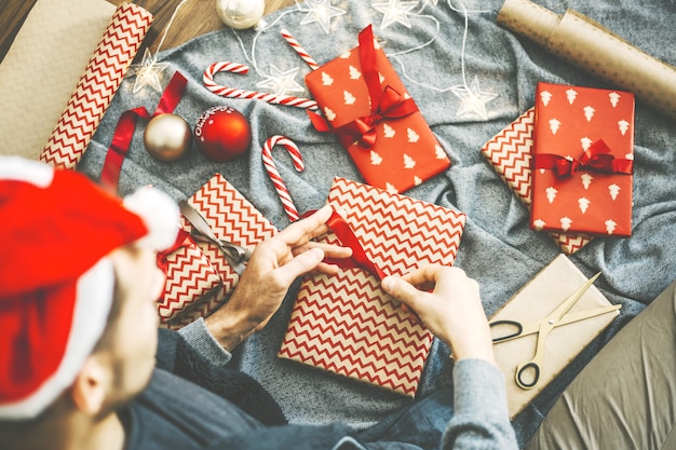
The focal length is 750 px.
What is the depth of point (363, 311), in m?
1.024
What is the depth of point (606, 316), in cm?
103.0
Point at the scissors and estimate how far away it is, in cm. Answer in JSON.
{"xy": [544, 331], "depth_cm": 102.3}
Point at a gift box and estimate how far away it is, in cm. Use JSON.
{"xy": [359, 299], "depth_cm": 102.6}
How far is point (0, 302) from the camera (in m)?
0.627
